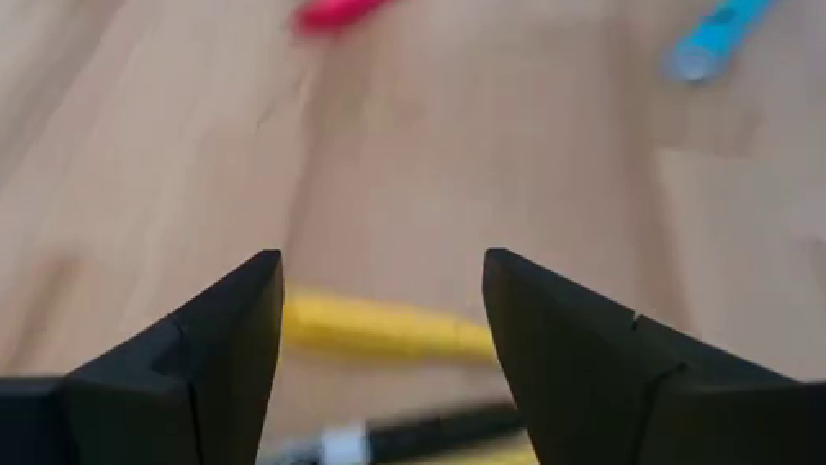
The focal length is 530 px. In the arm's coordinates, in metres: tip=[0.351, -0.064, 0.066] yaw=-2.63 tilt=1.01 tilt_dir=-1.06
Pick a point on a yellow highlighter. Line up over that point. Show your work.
Yellow highlighter: at (332, 325)
Going straight down, the gripper lands at: (374, 384)
Gap right in the picture ≈ -0.013 m
Gap up in the picture ≈ 0.018 m
Picture right, in the arm's axes = (cos(yaw), sin(yaw)) = (cos(-2.63), sin(-2.63)) = (-0.872, -0.490)
Picture up, in the arm's axes = (-sin(yaw), cos(yaw)) = (0.490, -0.872)
Move = gap right × picture right + gap up × picture up = -0.013 × (-0.872, -0.490) + 0.018 × (0.490, -0.872) = (0.020, -0.009) m
Target = tip + move = (0.351, -0.064) + (0.020, -0.009) = (0.371, -0.073) m
Distance to move = √(0.020² + (-0.009)²) = 0.022 m
Lined up before the move (within 0.02 m)? 0.022 ≥ 0.02, so no
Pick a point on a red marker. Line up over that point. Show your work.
Red marker: at (344, 2)
Going straight down, the gripper lands at: (374, 384)
Gap right in the picture ≈ -0.008 m
Gap up in the picture ≈ 0.172 m
Picture right, in the arm's axes = (cos(yaw), sin(yaw)) = (cos(-2.63), sin(-2.63)) = (-0.872, -0.490)
Picture up, in the arm's axes = (-sin(yaw), cos(yaw)) = (0.490, -0.872)
Move = gap right × picture right + gap up × picture up = -0.008 × (-0.872, -0.490) + 0.172 × (0.490, -0.872) = (0.091, -0.146) m
Target = tip + move = (0.351, -0.064) + (0.091, -0.146) = (0.442, -0.210) m
Distance to move = √(0.091² + (-0.146)²) = 0.172 m
Lined up before the move (within 0.02 m)? 0.172 ≥ 0.02, so no
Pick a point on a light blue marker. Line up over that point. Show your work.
Light blue marker: at (700, 56)
Going straight down, the gripper lands at: (374, 384)
Gap right in the picture ≈ 0.143 m
Gap up in the picture ≈ 0.128 m
Picture right, in the arm's axes = (cos(yaw), sin(yaw)) = (cos(-2.63), sin(-2.63)) = (-0.872, -0.490)
Picture up, in the arm's axes = (-sin(yaw), cos(yaw)) = (0.490, -0.872)
Move = gap right × picture right + gap up × picture up = 0.143 × (-0.872, -0.490) + 0.128 × (0.490, -0.872) = (-0.062, -0.182) m
Target = tip + move = (0.351, -0.064) + (-0.062, -0.182) = (0.289, -0.246) m
Distance to move = √((-0.062)² + (-0.182)²) = 0.192 m
Lined up before the move (within 0.02 m)? 0.192 ≥ 0.02, so no
